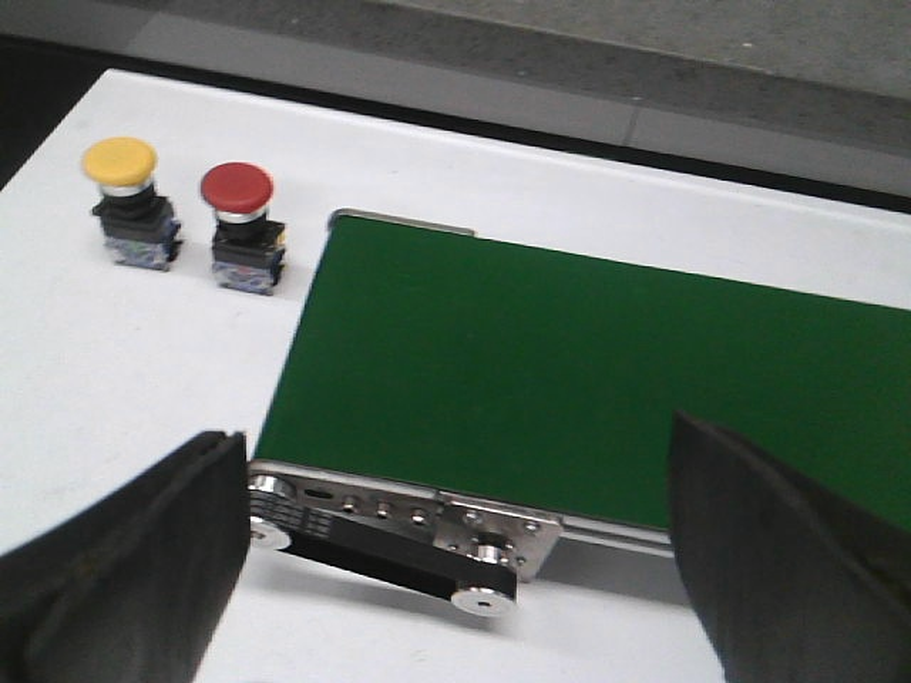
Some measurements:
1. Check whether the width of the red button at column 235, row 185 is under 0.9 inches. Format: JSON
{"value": false}
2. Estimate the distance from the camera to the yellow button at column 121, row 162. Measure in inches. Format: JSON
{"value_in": 15.0}
